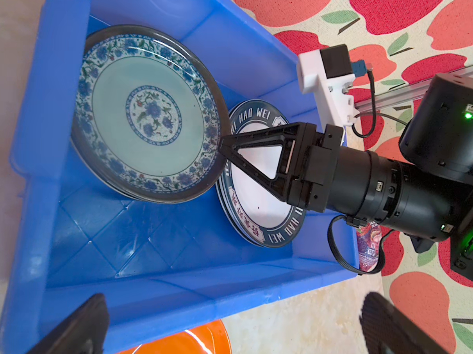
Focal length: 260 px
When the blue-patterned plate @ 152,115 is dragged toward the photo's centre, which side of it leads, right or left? Right.
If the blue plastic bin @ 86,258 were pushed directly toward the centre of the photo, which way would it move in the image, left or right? Right.
